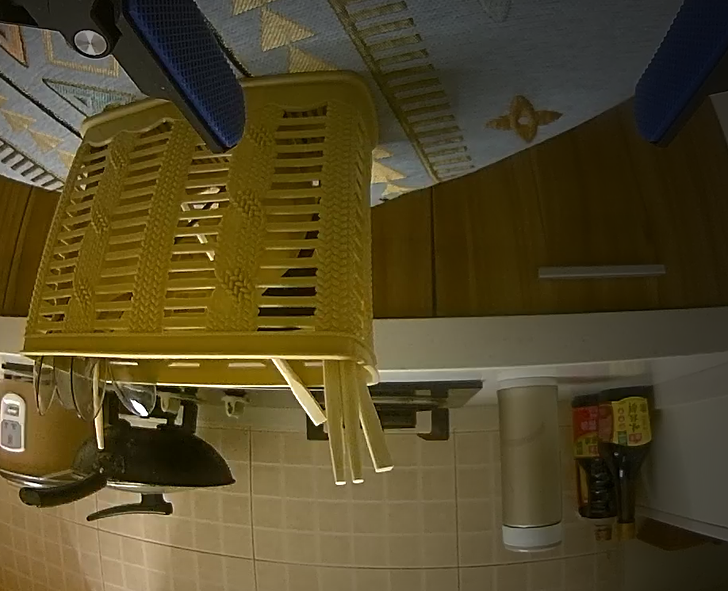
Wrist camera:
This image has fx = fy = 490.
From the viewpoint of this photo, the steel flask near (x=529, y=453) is 49.8 centimeters away.
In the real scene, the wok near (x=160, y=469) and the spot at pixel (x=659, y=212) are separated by 79.0 centimeters, point to point.
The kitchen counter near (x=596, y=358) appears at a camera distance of 42.3 centimeters.
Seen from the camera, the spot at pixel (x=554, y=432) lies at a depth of 50.3 centimeters.
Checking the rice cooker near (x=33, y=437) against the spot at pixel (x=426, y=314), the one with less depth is the spot at pixel (x=426, y=314).
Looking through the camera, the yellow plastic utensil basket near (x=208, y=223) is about 20.9 centimeters away.
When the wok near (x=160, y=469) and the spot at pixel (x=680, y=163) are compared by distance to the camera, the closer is the spot at pixel (x=680, y=163).
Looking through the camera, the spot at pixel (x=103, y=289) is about 20.6 centimeters away.
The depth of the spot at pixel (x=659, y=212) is 46.5 centimeters.
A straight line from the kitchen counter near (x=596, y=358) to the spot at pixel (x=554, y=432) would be 12.5 centimeters long.
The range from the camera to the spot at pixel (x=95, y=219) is 22.3 centimeters.
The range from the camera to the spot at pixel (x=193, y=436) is 81.0 centimeters.
